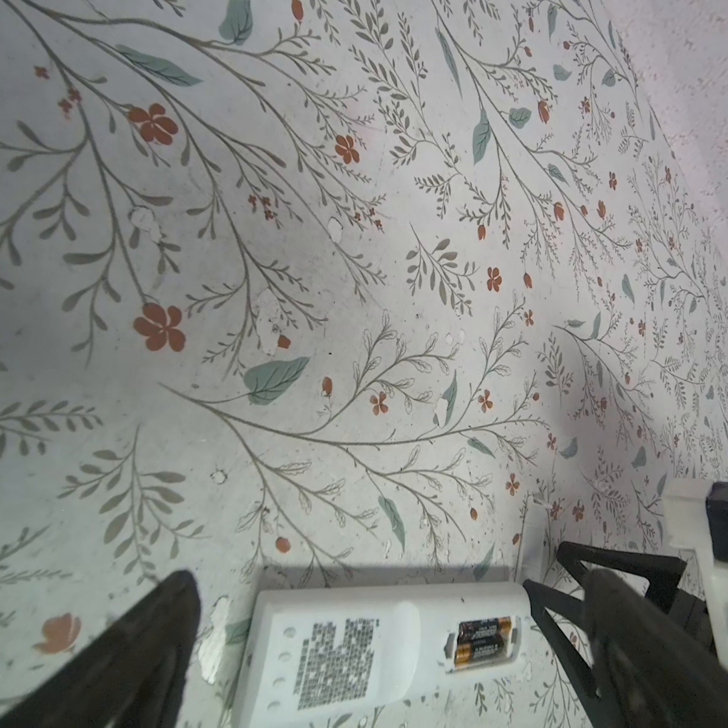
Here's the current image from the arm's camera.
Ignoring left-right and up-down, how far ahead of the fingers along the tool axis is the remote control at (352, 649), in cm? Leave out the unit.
5.0
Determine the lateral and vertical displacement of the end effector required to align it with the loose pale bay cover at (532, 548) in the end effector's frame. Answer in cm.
right: 10.3, down: 16.3
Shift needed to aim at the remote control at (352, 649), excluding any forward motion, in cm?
left: 1.9, down: 10.7
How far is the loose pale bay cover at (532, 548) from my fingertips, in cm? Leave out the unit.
24.2
